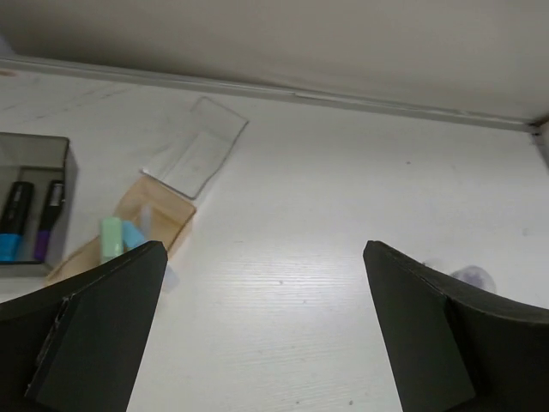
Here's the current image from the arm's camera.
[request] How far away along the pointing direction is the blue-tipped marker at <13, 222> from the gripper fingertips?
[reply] 6.1 in.
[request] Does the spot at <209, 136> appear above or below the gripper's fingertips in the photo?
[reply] Above.
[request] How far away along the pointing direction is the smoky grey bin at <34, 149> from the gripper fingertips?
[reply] 9.4 in.
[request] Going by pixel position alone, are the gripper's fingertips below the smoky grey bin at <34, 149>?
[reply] Yes.
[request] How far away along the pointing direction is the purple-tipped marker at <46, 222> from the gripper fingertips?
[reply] 6.2 in.
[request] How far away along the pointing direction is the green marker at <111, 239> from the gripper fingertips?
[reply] 5.2 in.
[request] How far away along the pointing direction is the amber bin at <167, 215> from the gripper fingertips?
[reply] 8.0 in.
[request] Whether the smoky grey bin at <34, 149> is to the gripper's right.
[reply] No.
